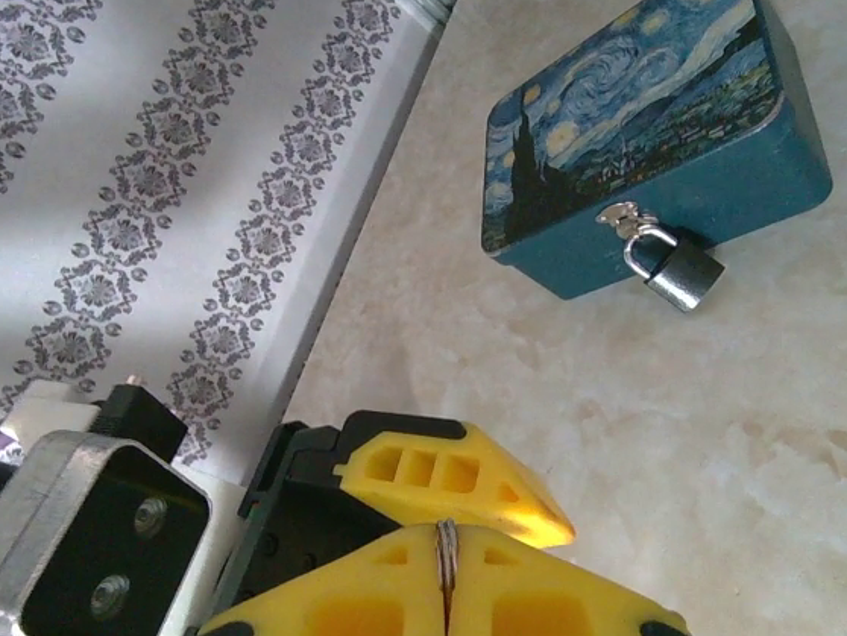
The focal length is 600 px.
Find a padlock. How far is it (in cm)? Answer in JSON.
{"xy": [688, 272], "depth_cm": 31.5}
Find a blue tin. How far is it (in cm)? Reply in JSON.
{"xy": [677, 114], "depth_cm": 28.8}
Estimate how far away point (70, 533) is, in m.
0.119
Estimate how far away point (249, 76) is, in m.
0.640
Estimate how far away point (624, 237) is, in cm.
32.6
